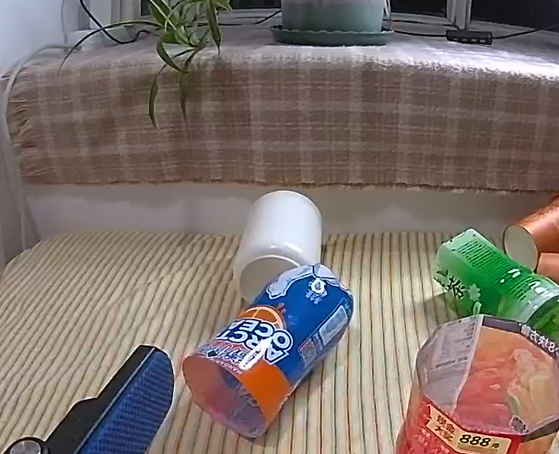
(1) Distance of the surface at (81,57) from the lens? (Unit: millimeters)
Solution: 493 millimeters.
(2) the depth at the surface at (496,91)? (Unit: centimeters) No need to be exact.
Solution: 42 centimeters.
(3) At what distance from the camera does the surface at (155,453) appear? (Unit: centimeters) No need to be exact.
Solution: 27 centimeters.
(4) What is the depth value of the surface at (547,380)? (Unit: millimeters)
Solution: 180 millimeters.
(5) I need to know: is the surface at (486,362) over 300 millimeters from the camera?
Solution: No.
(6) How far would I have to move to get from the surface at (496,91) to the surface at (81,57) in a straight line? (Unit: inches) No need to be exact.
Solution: 18 inches.
